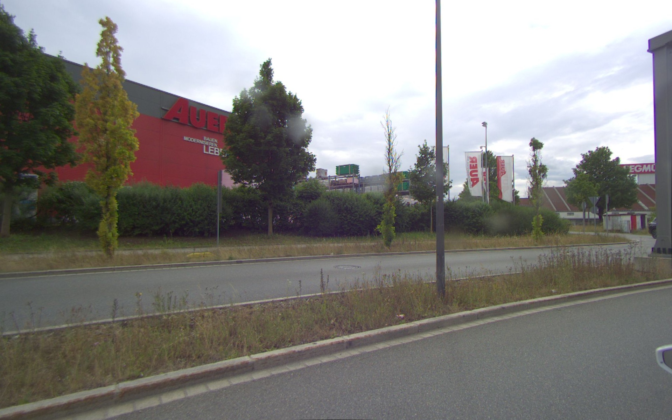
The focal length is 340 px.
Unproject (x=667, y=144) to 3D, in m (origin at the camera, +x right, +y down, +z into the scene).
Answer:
(9.62, -1.91, 10.09)

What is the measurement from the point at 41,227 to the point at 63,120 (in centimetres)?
574

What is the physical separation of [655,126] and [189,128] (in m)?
31.3

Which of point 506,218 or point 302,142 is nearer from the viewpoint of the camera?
point 302,142

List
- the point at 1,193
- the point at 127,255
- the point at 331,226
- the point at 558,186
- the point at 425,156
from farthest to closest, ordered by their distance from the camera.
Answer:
the point at 558,186, the point at 425,156, the point at 331,226, the point at 1,193, the point at 127,255

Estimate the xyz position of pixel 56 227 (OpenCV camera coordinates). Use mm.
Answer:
(-13606, 689, 16599)

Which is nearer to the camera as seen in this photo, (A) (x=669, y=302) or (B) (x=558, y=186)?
(A) (x=669, y=302)

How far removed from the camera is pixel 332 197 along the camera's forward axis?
2217 cm

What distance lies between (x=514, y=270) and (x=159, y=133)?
29042 mm

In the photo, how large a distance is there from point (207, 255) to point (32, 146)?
348 inches

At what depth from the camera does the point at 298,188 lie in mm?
24276

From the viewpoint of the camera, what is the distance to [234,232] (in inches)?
782

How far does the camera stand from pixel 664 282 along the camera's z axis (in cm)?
759

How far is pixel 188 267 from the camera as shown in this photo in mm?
8677

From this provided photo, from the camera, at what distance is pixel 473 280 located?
728cm

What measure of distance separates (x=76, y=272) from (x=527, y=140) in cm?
2058

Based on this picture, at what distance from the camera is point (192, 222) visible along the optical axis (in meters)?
17.8

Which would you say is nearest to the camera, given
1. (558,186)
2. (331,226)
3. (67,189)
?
(67,189)

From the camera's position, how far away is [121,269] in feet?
27.1

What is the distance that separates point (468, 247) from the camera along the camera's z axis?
583 inches

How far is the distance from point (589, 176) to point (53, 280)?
205ft

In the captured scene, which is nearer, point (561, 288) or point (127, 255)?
point (561, 288)

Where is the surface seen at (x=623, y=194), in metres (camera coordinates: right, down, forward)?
(40.61, -2.52, 49.08)
